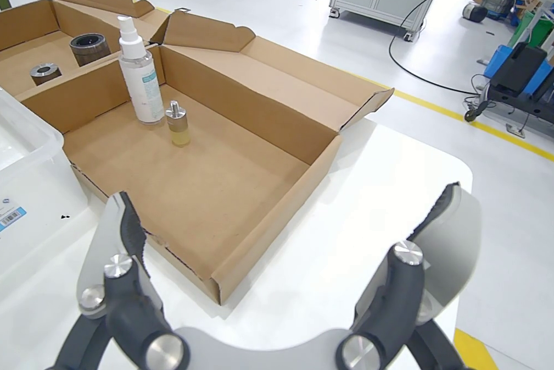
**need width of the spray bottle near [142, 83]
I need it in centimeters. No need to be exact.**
4 centimeters

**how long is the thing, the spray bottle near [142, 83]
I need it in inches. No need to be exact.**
6 inches

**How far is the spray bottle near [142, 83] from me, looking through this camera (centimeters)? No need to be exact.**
34 centimeters

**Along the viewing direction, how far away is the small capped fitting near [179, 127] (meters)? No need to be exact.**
0.35 meters

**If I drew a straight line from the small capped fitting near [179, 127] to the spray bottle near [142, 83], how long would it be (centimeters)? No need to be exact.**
8 centimeters

